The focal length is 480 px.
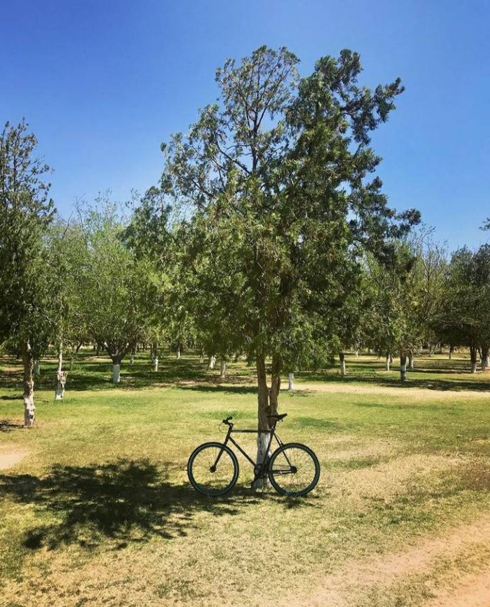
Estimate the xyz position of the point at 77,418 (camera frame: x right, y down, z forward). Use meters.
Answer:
(-5.54, 3.79, 15.95)

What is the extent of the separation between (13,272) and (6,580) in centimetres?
950

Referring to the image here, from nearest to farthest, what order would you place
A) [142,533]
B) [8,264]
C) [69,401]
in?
[142,533] → [8,264] → [69,401]

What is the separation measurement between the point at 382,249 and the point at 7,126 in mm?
11066

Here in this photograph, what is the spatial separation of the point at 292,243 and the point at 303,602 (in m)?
4.47

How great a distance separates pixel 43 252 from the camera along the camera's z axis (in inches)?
536

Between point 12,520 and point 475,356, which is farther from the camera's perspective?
point 475,356

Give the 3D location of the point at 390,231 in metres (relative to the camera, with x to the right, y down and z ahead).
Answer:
(2.27, -1.13, 7.52)

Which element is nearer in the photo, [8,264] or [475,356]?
[8,264]

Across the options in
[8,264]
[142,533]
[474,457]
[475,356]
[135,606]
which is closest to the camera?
[135,606]

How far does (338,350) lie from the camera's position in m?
7.65

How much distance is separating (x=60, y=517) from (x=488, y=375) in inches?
1624

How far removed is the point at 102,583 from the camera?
481 cm

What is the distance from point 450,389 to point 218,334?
24.4 m

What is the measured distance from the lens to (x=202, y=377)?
34969 millimetres

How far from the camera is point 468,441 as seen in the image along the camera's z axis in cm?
1215

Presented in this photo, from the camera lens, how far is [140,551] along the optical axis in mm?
5582

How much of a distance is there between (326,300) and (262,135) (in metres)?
3.16

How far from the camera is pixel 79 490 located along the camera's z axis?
26.0 feet

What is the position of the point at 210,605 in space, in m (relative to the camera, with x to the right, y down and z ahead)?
(-0.31, 2.74, 4.38)

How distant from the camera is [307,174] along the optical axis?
720cm

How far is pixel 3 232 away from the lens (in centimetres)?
1280

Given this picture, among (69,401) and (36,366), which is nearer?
(69,401)
